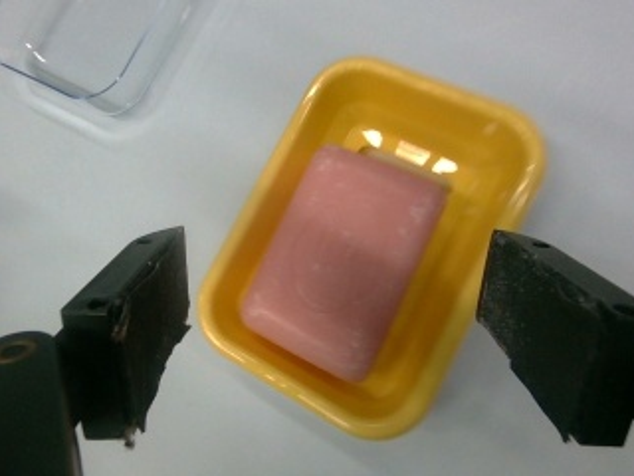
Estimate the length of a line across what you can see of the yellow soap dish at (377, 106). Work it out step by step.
Real size ≈ 12.7 cm
Opposite edges: (290, 396), (445, 85)
Size in pixels = √((445 − 290)² + (396 − 85)²) = 347 px
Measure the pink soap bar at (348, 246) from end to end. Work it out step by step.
Real size ≈ 7.8 cm
Opposite edges: (296, 354), (391, 160)
Size in pixels = √((391 − 296)² + (354 − 160)²) = 216 px
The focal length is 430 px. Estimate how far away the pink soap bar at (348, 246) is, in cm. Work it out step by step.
Depth = focal length × real size ÷ size in pixels = 430 × 7.8 ÷ 216 = 15.5 cm
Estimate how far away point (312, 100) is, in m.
0.171
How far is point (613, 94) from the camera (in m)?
0.180
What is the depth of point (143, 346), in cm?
7.7
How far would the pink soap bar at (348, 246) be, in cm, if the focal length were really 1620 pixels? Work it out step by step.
Depth = focal length × real size ÷ size in pixels = 1620 × 7.8 ÷ 216 = 58.5 cm
